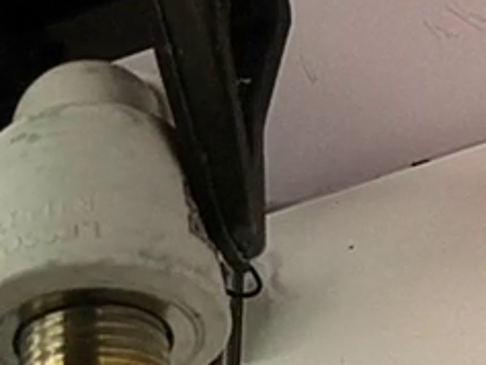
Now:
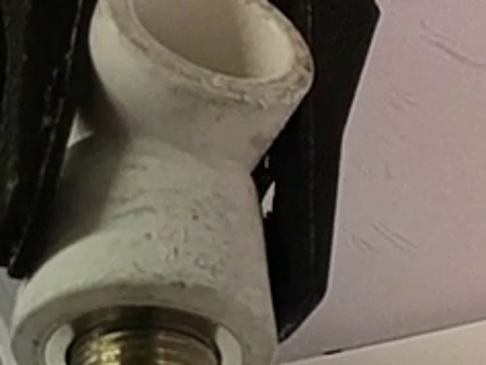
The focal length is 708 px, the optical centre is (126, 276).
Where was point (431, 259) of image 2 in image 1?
out of view
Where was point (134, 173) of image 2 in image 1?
moved
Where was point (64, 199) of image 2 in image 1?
moved
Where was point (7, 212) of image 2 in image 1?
moved
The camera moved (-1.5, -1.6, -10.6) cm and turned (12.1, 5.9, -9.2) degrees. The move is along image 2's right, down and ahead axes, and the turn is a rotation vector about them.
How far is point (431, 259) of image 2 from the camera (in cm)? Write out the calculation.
Match in image 1: out of view, so can't triangulate
Depth by eye ~ 68.7 cm
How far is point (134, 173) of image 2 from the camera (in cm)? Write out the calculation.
Match in image 1: it moved, so can't triangulate
Depth by eye ~ 9.4 cm
